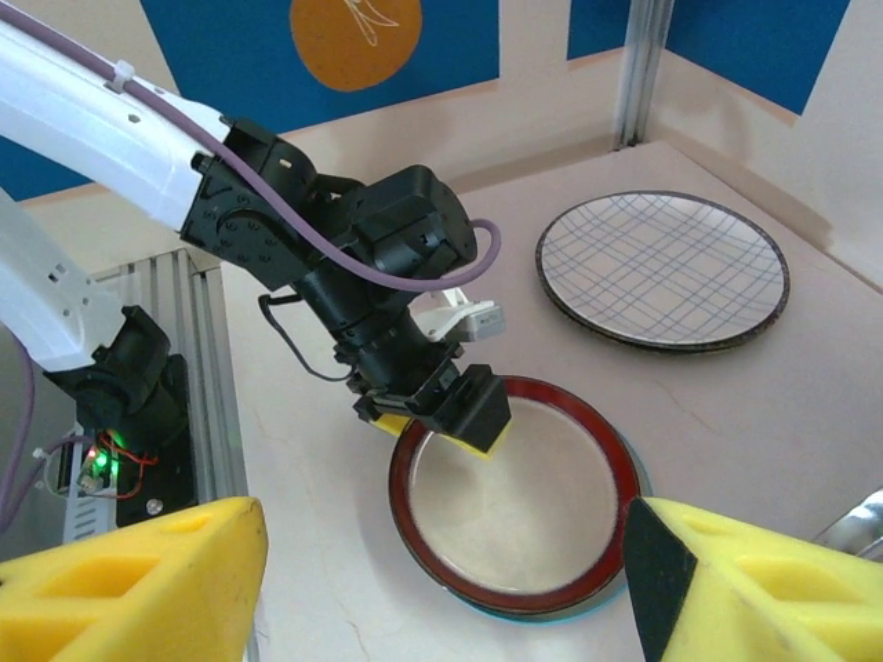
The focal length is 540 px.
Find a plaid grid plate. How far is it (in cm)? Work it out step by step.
Pixel: (654, 269)
Edges: (537, 247), (788, 293)
Apparent size = sqrt((788 - 537)^2 + (293 - 247)^2) = 255 px
True size ≈ 26.6 cm
Depth = focal length * true size / apparent size = 540 * 26.6 / 255 = 56.3 cm
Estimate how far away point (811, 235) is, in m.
0.664
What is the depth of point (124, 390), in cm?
44.5
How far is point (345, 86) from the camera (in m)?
0.696
